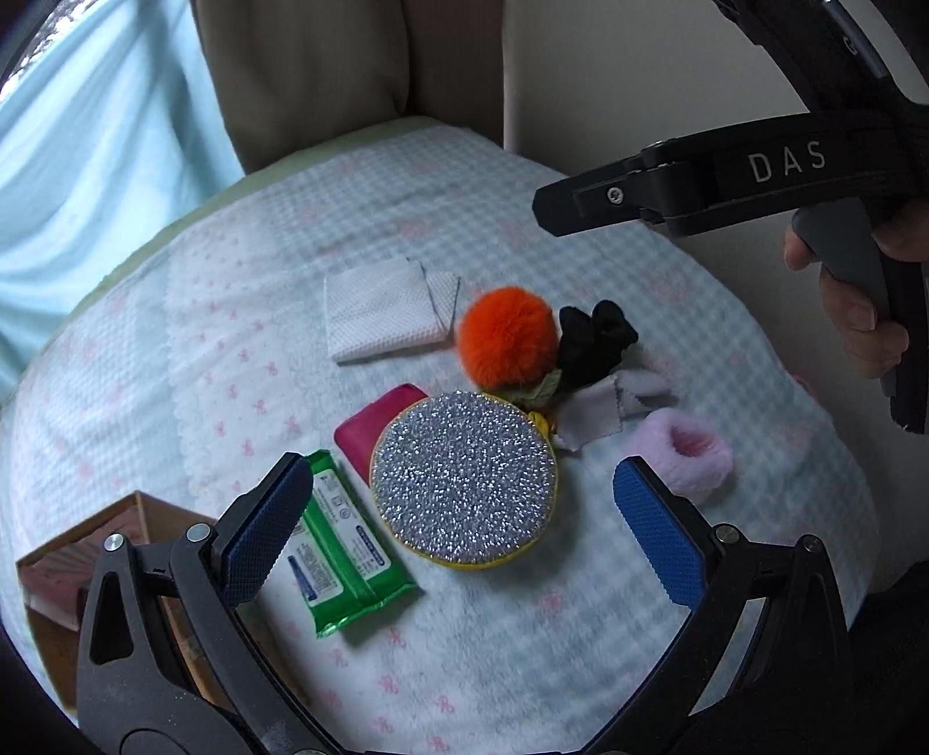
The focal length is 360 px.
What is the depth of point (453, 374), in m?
0.276
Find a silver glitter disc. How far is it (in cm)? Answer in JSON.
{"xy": [463, 470], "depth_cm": 18.6}
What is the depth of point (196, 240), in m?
0.409
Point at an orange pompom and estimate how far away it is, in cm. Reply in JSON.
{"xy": [508, 337], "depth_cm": 22.1}
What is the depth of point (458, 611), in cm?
18.6
